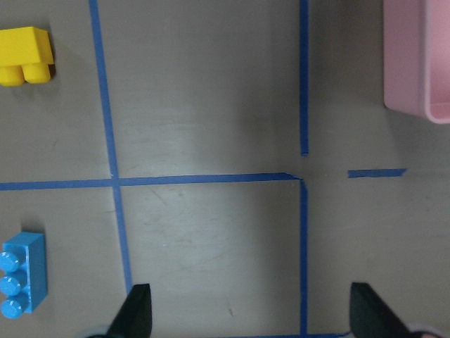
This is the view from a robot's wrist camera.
Pushed sideways the short way to the frame's border, which border does the yellow block at x=25, y=51 hit, left or right? -> Left.
Relative to the gripper, which way, left or right in the camera view, is the yellow block at x=25, y=51's sideways misalignment? -> Left.
